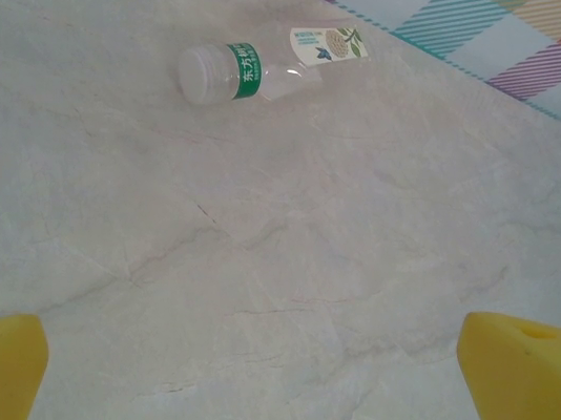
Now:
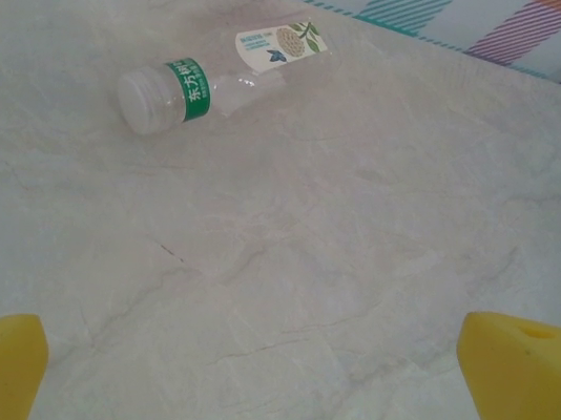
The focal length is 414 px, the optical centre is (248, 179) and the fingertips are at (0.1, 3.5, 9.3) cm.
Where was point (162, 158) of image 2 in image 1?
[208, 129]
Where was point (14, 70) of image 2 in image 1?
[90, 30]
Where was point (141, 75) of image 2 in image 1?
[205, 50]
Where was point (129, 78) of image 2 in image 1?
[195, 51]
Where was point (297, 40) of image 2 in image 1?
[343, 43]
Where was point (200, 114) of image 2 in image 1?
[248, 95]
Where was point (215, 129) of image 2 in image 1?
[256, 112]
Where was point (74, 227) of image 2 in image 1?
[126, 175]
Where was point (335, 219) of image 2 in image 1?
[350, 211]
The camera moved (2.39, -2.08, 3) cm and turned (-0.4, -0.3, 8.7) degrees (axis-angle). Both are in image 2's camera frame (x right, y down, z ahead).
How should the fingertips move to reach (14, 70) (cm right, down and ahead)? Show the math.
In image 1: (90, 30)
Lens distortion: small
Corrected for the turn = (90, 30) rotated by (0.4, 0.3, -8.7) degrees = (71, 53)
Parallax in x = 71 − 14 = 57 px
Pixels from centre = 71 − 248 = -177 px
Depth = (focal length × move right − pixels from centre × move ahead) / parallax = (414 × 2.39 − (-177) × 3) / 57 = (989.46 − (-531)) / 57 = 1520.46 / 57 = 26.7 cm
Right of the camera ≈ -15.3 cm
Down from the camera ≈ -7.1 cm
Offset = (right, down, depth) − fingertips = (-15.3, -7.1, 26.7) − (0.1, 3.5, 9.3) = (-15.4, -10.6, 17.4) cm
Between the fingers? no
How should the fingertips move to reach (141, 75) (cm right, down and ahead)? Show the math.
In image 1: (205, 50)
Lens distortion: small
Corrected for the turn = (205, 50) rotated by (0.4, 0.3, -8.7) degrees = (188, 55)
Parallax in x = 188 − 141 = 47 px
Pixels from centre = 188 − 248 = -60 px
Depth = (focal length × move right − pixels from centre × move ahead) / parallax = (414 × 2.39 − (-60) × 3) / 47 = (989.46 − (-180)) / 47 = 1169.46 / 47 = 24.9 cm
Right of the camera = (x − centre x) × depth / focal length = (141 − 248) × 24.9 / 414 = -6.4 cm
Down from the camera = (y − centre y) × depth / focal length = (75 − 179) × 24.9 / 414 = -6.3 cm
Offset = (right, down, depth) − fingertips = (-6.4, -6.3, 24.9) − (0.1, 3.5, 9.3) = (-6.5, -9.8, 15.6) cm
Between the fingers? no
